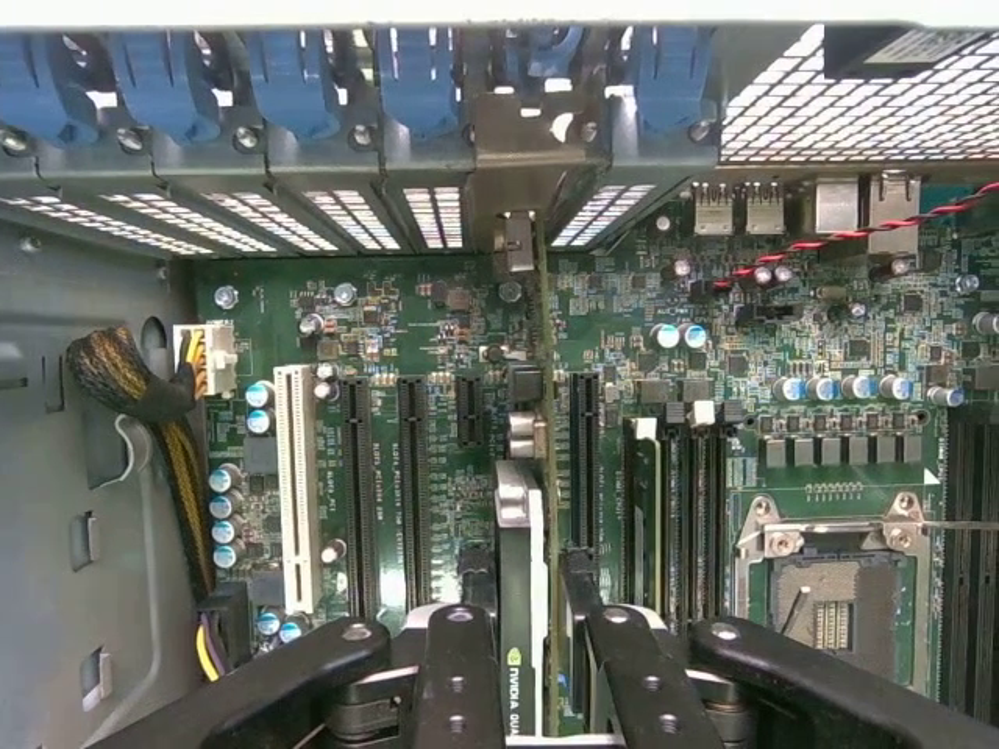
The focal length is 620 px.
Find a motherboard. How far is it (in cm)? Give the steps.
Pixel: (743, 436)
Endpoints: (207, 405), (953, 455)
Size in pixels = √((953 - 207)² + (455 - 405)²) = 748 px
Real size ≈ 27.8 cm
Depth = focal length × real size / size in pixels = 620 × 27.8 / 748 = 23.0 cm
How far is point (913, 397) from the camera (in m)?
0.229
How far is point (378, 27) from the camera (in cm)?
7.0
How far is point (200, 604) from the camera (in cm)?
20.7
